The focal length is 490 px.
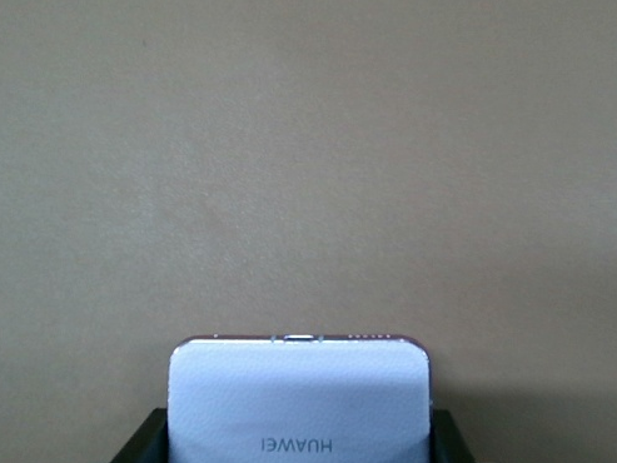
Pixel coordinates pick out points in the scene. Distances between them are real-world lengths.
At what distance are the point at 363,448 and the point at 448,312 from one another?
60 millimetres

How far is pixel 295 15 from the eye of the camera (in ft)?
0.62

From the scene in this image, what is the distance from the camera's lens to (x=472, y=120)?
179 millimetres

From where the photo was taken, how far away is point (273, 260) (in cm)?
17.3

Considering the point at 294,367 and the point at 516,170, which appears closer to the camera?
the point at 294,367

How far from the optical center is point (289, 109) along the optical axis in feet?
0.60

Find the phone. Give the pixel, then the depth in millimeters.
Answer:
[302, 399], 132 millimeters

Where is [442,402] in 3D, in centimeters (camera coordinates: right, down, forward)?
(4.6, 5.9, 16.3)

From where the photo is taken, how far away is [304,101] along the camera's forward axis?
182 millimetres

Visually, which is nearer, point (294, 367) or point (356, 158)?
point (294, 367)

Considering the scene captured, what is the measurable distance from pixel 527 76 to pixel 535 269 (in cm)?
7.3

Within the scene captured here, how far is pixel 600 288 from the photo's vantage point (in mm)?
167

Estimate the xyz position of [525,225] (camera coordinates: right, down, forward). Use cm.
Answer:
(7.8, -0.2, 17.2)

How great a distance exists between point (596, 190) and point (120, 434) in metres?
0.19

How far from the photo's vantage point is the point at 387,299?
6.66 inches

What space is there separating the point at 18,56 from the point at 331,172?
126 mm

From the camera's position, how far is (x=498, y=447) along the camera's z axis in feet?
0.52
